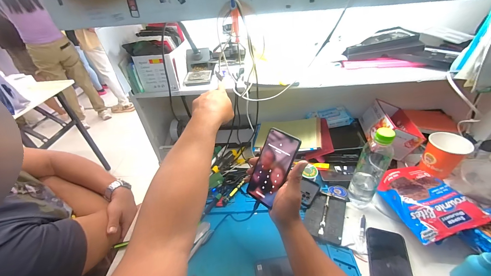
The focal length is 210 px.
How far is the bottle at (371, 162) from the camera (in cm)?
49.4
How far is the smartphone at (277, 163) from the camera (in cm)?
43.0
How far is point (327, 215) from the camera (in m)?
0.516
